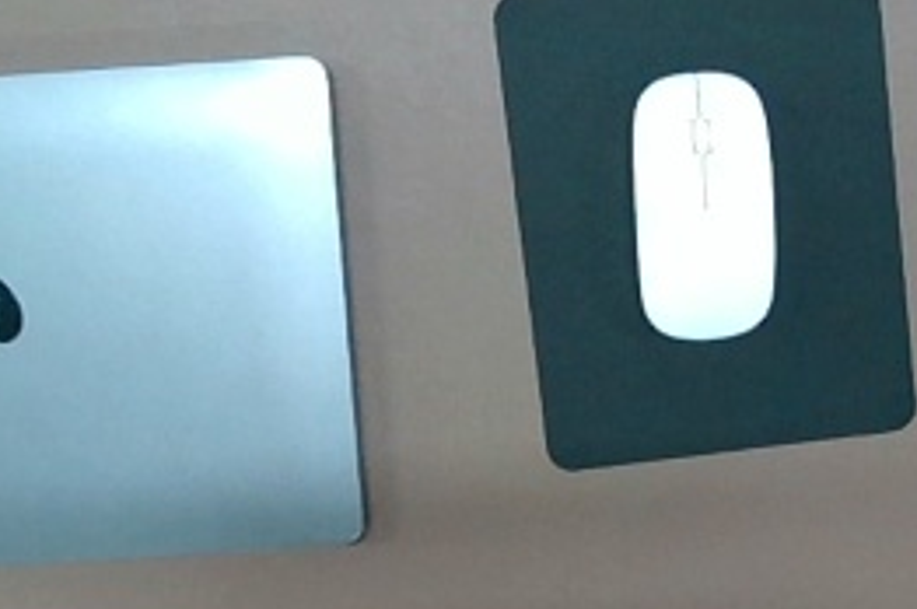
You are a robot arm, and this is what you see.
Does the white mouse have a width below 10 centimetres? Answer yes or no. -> Yes
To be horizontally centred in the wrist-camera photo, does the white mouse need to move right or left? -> Left
